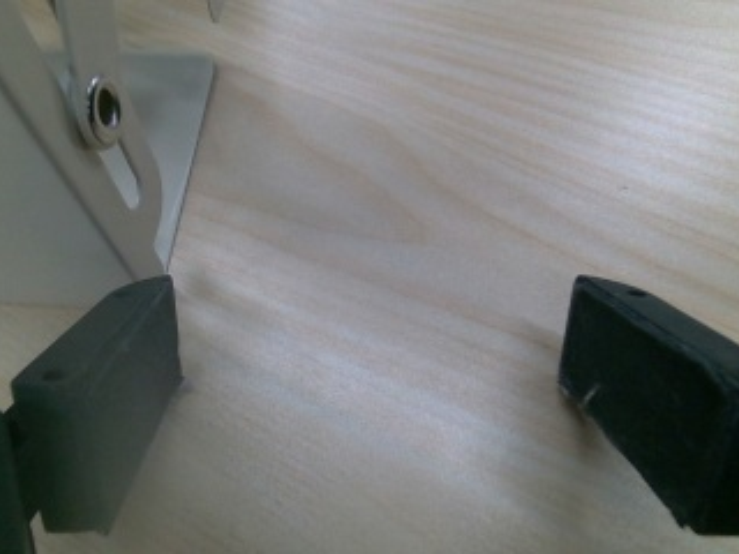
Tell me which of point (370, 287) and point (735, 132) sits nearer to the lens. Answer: Point (370, 287)
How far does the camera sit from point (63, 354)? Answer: 6.1 centimetres
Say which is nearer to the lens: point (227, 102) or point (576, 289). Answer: Point (576, 289)
